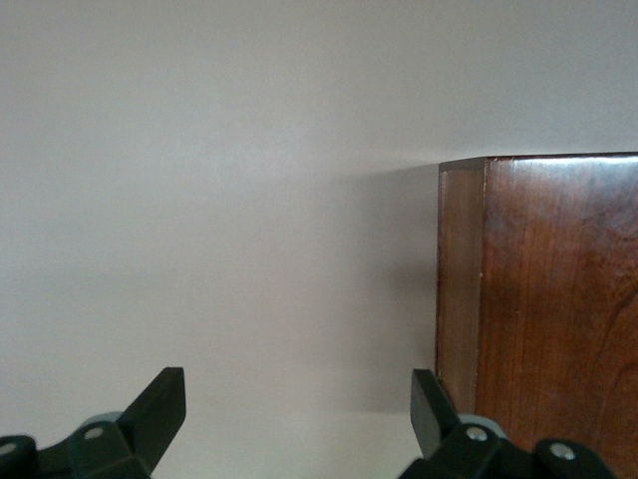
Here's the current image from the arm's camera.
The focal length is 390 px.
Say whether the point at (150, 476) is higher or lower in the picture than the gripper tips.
lower
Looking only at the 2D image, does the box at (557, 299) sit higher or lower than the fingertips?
higher
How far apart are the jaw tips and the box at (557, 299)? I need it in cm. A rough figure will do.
around 32 cm
